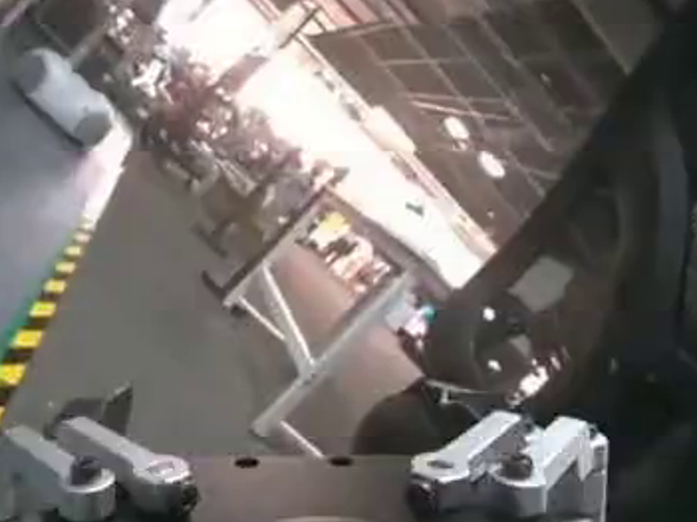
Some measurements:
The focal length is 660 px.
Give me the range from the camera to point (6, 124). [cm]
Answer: 269.3 cm
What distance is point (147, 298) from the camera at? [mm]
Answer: 2373 mm
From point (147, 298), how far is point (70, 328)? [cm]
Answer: 76.5 cm
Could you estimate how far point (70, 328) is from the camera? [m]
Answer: 1.610 m
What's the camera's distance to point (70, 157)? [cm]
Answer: 320.4 cm
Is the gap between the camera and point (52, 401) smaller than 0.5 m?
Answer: no
